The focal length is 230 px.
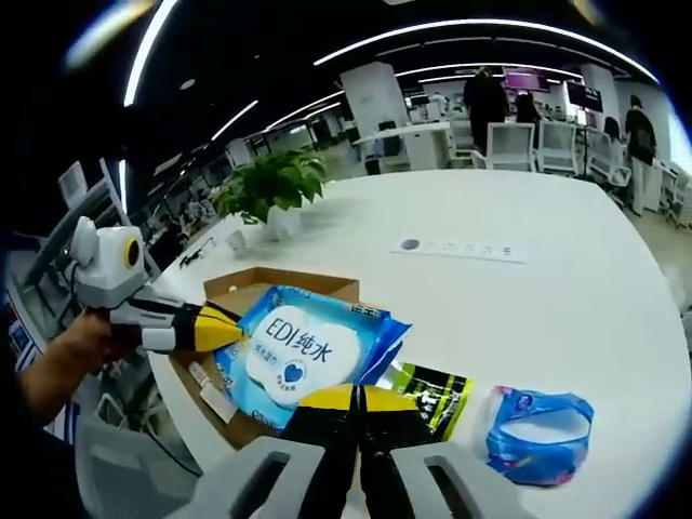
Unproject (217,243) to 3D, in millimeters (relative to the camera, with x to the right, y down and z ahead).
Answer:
(-750, -183, 1065)

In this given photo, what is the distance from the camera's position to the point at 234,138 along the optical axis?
471.4cm

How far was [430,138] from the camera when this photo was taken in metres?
2.46

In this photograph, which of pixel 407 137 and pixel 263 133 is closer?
pixel 407 137

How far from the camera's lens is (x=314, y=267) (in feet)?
1.79

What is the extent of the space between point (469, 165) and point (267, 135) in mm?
5083

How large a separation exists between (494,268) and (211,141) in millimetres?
6752

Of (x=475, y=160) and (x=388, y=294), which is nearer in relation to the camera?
(x=388, y=294)

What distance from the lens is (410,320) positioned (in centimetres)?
34.2

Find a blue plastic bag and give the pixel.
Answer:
(537, 430)

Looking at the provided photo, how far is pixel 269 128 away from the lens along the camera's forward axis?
15.781ft

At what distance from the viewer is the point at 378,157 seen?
421.4 cm

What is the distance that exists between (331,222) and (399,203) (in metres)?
0.23

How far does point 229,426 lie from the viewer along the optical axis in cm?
18.4

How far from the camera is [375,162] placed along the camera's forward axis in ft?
11.95

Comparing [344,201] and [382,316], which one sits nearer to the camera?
[382,316]

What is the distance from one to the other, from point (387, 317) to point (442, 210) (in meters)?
0.53

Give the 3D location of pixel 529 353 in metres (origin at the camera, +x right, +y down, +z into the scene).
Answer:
(0.228, 0.100, 0.227)
